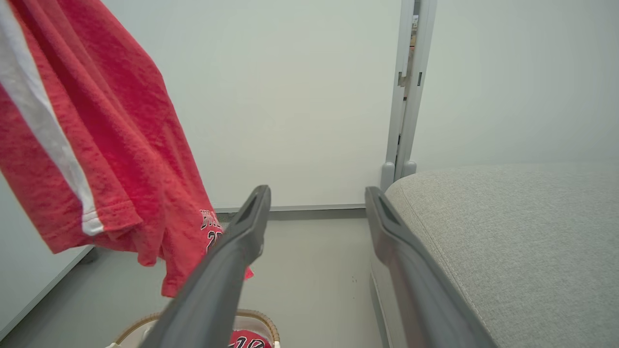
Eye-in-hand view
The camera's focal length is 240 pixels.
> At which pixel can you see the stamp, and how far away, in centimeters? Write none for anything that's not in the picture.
none
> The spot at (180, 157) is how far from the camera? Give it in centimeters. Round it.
Around 22 cm
